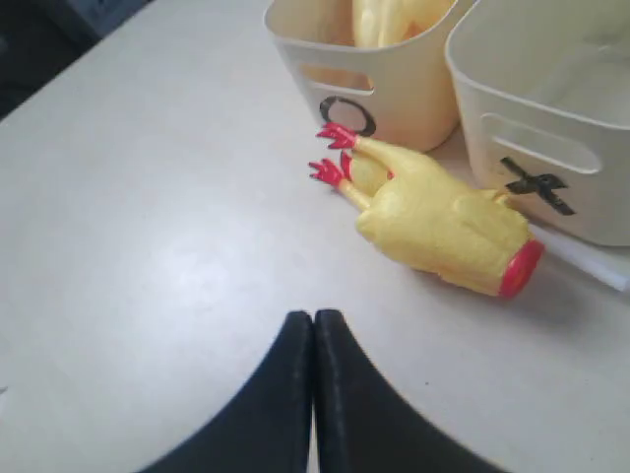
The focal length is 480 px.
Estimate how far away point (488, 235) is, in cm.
33.3
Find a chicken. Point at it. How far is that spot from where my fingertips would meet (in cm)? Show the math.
Where the fingertips would meet: pixel (311, 344), depth ≈ 12.0 cm
Chicken: pixel (454, 231), depth ≈ 33.8 cm
Forward = object depth - fingertip depth = 33.8 - 12.0 = 21.8 cm
Right of the fingertips ≈ 9.9 cm
Down from the fingertips ≈ -2.1 cm
Total distance = sqrt(forward^2 + right^2 + down^2) = sqrt(21.8^2 + 9.9^2 + (-2.1)^2) = 24.0 cm
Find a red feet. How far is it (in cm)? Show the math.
Pixel: (345, 138)
Edges: (332, 148), (342, 125)
Size in pixels = sqrt((342 - 332)^2 + (148 - 125)^2) = 25 px
Physical size ≈ 2.3 cm
Depth = focal length * physical size / size in pixels = 480 * 2.3 / 25 = 44.2 cm
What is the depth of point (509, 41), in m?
0.401
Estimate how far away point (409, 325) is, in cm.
38.5
